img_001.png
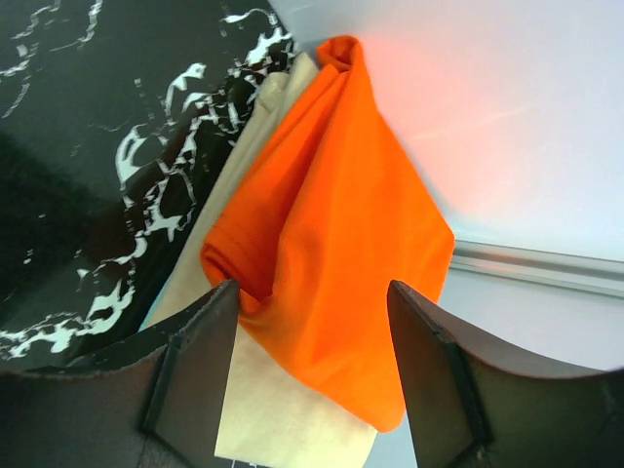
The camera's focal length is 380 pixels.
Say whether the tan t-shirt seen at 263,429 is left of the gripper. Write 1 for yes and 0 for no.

1

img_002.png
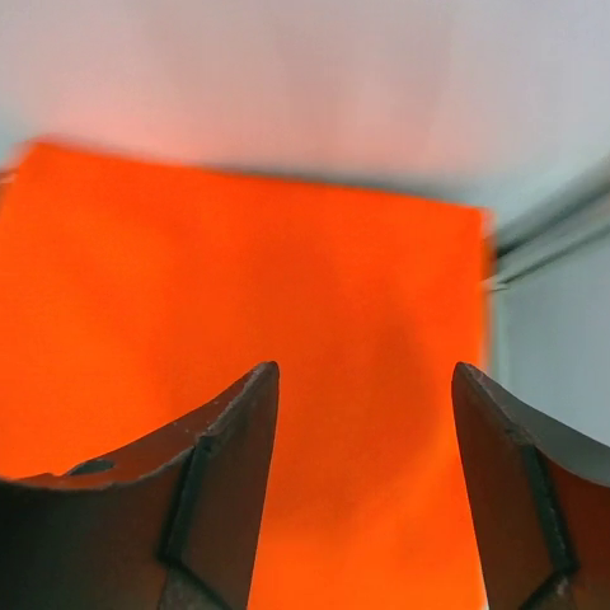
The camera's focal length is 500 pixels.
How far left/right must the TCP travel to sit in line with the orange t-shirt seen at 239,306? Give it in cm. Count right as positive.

-5.6

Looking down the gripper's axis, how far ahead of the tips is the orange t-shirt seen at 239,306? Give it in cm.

6.2

